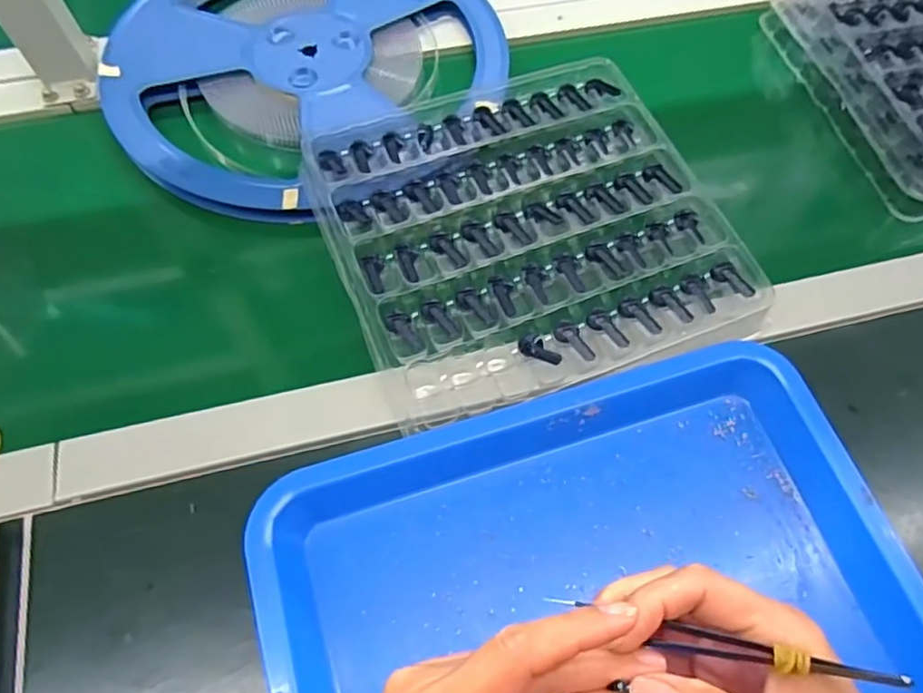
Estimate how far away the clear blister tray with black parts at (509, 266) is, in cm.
43.9
